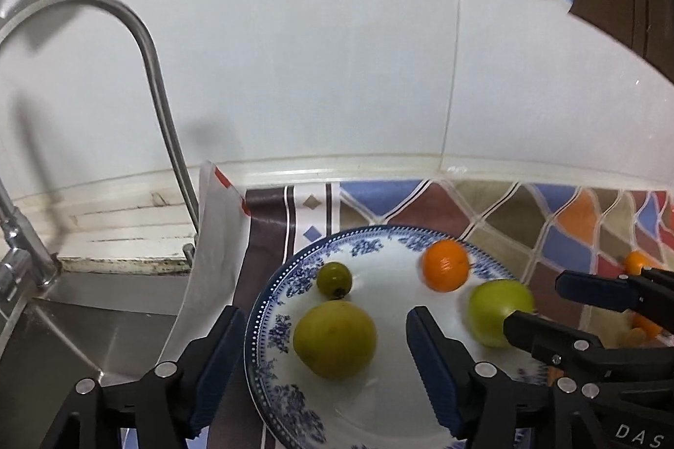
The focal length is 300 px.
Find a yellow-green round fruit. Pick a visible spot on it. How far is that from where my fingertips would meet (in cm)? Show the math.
Where the fingertips would meet: pixel (324, 312), depth ~ 13.1 cm
Yellow-green round fruit: pixel (335, 339), depth ~ 15.5 cm
Ahead = object depth - fingertip depth = 15.5 - 13.1 = 2.4 cm
Right of the fingertips ~ 0.6 cm
Down from the fingertips ~ 2.2 cm
Straight-line distance = sqrt(ahead**2 + right**2 + down**2) = sqrt(2.4**2 + 0.6**2 + 2.2**2) = 3.3 cm
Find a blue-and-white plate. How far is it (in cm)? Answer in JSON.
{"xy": [368, 432], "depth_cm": 14.6}
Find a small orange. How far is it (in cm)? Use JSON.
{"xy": [444, 262], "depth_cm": 20.9}
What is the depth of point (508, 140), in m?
0.268
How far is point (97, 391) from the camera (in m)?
0.059
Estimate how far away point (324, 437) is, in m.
0.142
